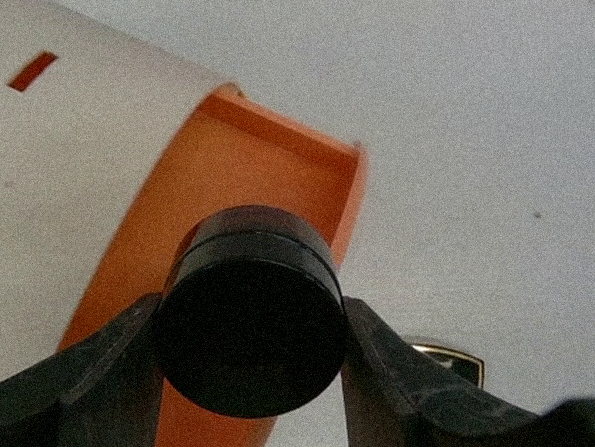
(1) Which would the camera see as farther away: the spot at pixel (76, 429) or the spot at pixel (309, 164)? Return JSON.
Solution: {"result": "spot at pixel (309, 164)"}
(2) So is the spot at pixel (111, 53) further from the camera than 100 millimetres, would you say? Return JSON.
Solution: {"result": true}
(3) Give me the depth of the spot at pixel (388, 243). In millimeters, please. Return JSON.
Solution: {"result_mm": 446}
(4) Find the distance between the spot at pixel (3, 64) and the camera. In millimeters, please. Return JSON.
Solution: {"result_mm": 194}
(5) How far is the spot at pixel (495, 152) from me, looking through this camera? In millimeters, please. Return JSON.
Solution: {"result_mm": 472}
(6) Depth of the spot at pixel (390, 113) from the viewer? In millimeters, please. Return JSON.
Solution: {"result_mm": 466}
